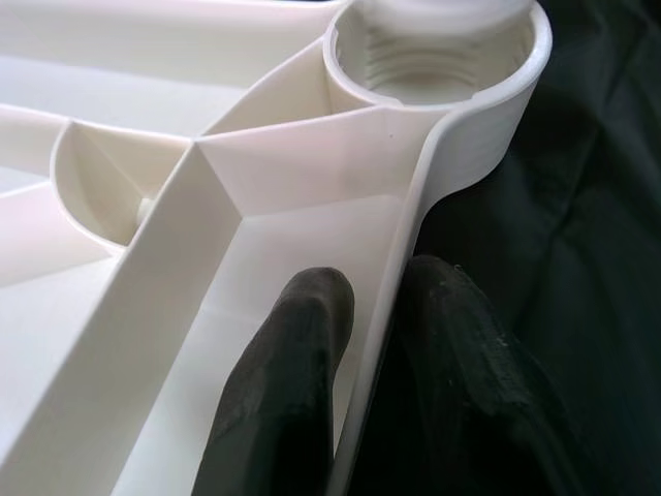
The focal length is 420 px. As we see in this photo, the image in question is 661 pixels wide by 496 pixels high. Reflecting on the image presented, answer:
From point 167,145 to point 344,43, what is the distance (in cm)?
5.9

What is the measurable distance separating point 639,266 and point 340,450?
9.3 cm

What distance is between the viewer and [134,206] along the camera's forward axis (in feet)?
0.452

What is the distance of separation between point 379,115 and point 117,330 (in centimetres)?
8.3

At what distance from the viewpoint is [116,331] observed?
0.099 m

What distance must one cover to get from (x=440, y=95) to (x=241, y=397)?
122 mm

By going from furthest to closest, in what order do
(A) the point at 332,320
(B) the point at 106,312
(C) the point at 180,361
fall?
(C) the point at 180,361
(B) the point at 106,312
(A) the point at 332,320

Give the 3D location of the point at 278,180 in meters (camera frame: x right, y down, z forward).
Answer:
(-0.018, -0.020, 0.129)

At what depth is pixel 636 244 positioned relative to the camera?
4.46 inches

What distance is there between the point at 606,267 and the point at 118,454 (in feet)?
0.446

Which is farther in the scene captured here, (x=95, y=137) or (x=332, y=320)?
(x=95, y=137)

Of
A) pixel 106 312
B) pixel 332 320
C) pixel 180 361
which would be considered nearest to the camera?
pixel 332 320

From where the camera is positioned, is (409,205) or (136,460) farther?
(136,460)

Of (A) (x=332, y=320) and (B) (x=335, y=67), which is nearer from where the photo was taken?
(A) (x=332, y=320)

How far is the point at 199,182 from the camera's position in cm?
12.4

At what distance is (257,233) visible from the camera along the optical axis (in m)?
0.140

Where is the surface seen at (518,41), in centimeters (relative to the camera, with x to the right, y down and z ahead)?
(5.1, -5.7, 11.7)

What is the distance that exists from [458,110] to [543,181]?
0.158 ft

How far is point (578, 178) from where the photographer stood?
127 millimetres

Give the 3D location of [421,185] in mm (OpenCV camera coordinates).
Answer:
(18, -13, 91)

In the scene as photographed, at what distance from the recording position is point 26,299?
0.142 m

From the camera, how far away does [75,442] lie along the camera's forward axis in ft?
0.303

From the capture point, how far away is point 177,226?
4.62 inches
